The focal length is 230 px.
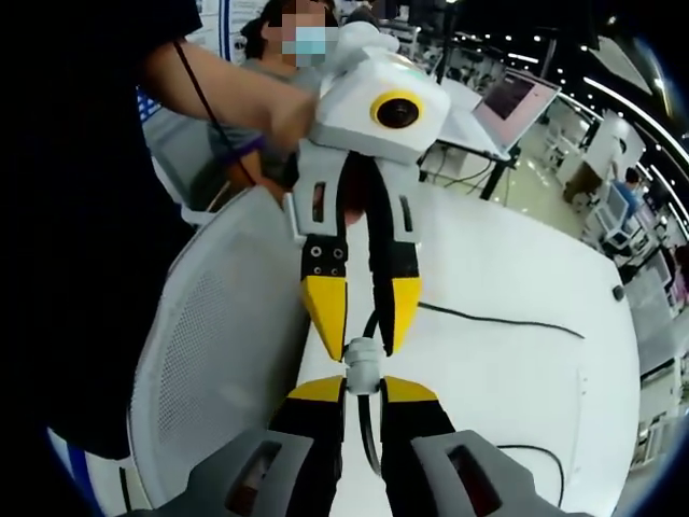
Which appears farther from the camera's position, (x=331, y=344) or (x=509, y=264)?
(x=509, y=264)

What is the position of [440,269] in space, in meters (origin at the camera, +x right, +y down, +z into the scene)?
(0.155, 0.004, 0.389)

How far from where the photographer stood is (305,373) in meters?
0.277

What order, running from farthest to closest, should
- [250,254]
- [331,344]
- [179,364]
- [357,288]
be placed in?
[357,288], [250,254], [179,364], [331,344]

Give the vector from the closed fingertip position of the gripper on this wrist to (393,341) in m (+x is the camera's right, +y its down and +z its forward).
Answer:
(0.019, -0.018, 0.002)

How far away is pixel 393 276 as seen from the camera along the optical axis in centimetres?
13.0

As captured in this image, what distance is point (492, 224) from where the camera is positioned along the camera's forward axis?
478 mm

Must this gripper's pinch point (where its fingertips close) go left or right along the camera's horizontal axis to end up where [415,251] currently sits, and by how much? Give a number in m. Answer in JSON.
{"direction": "right", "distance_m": 0.034}

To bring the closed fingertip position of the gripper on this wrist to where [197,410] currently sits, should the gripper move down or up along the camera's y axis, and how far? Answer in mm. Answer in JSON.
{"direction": "down", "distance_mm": 102}

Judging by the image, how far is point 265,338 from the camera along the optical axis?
0.284m

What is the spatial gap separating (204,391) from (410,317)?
0.823ft

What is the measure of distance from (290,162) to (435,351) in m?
0.307

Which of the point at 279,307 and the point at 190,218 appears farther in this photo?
the point at 190,218

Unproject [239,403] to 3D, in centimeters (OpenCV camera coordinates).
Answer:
(-15.0, 17.7, 23.1)

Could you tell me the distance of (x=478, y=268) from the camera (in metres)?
0.399

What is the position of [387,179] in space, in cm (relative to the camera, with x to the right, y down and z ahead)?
(2.1, -5.7, 13.9)

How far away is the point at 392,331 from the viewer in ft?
0.422

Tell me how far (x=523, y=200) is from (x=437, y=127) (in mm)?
2649

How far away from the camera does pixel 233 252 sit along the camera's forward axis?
0.240m

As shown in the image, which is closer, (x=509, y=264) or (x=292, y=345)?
(x=292, y=345)

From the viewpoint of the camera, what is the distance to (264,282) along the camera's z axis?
0.938 feet

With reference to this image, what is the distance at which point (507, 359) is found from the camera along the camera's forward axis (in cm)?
30.1

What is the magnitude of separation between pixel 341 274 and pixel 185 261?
0.184 metres

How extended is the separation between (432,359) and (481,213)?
38.9cm

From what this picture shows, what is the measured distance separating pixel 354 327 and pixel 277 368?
0.422 ft

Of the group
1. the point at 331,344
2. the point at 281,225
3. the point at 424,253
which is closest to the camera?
the point at 331,344

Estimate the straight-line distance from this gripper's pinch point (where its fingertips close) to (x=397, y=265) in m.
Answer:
0.067
